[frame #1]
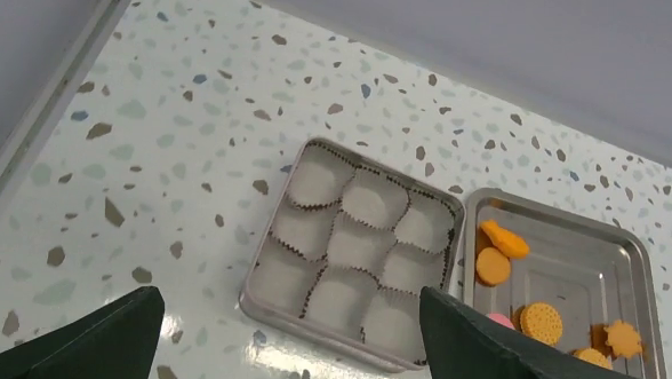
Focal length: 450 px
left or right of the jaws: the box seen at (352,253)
Right
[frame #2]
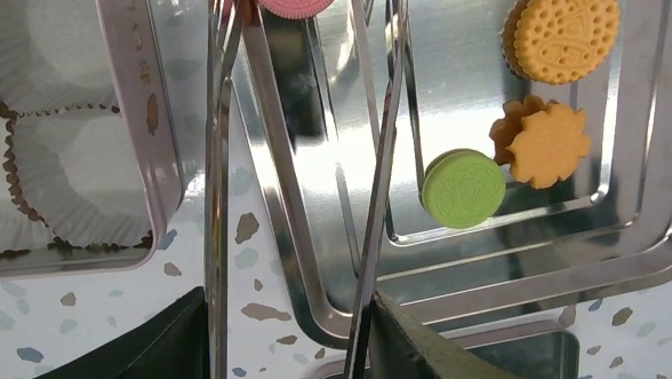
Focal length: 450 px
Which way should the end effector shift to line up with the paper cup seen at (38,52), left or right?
Left
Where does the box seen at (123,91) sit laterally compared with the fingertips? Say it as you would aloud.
Left six centimetres
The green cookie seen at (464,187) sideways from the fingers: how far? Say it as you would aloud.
Right nine centimetres
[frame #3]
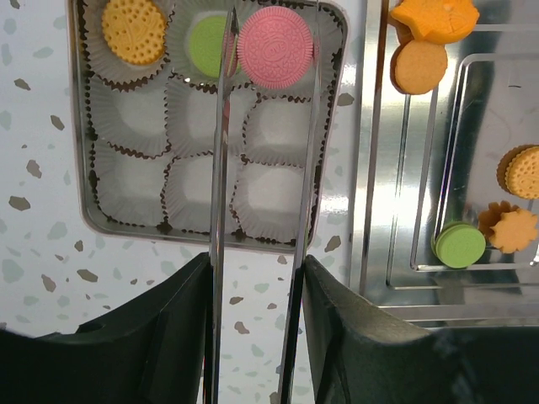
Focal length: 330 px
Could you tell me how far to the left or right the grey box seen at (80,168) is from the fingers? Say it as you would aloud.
Left fourteen centimetres
